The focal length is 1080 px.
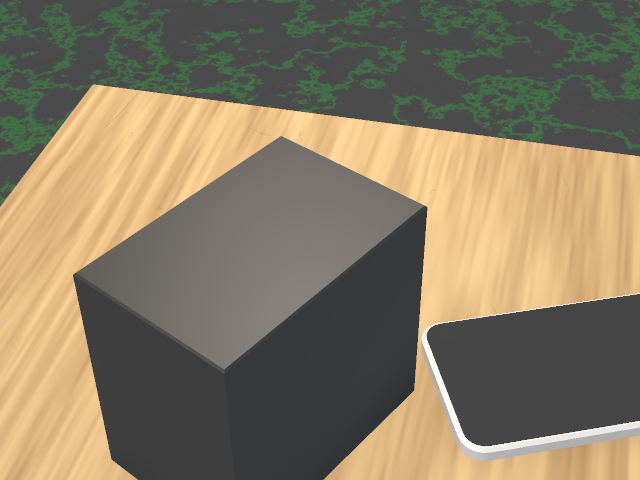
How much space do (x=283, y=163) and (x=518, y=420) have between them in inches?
5.43

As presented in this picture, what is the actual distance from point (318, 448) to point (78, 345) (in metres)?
0.131

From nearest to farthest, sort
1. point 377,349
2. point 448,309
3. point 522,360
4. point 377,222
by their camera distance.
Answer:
point 377,222
point 377,349
point 522,360
point 448,309

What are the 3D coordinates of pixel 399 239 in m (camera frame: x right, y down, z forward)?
(0.028, 0.000, 0.380)

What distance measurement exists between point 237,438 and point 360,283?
67 millimetres

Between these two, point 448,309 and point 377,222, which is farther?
point 448,309

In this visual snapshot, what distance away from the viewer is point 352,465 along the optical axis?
1.384ft

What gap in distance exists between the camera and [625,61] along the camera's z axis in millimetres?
1990

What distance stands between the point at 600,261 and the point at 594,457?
11.9cm

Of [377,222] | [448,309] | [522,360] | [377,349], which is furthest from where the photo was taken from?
[448,309]

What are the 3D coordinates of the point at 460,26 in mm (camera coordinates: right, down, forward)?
(272, -414, 2093)

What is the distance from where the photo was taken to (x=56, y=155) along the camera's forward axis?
581 millimetres

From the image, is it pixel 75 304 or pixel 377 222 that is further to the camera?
pixel 75 304

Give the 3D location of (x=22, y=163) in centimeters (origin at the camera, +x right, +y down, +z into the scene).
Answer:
(-48.5, -12.5, 176.1)

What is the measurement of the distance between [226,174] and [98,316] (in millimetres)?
74

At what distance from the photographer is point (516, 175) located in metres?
0.565

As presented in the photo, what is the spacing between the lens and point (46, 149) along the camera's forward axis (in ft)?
1.922

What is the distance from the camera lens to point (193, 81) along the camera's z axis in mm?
1948

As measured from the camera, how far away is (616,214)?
539 millimetres

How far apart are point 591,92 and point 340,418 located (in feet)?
5.289

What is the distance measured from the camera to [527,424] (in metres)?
0.426

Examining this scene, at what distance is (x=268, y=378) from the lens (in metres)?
0.349
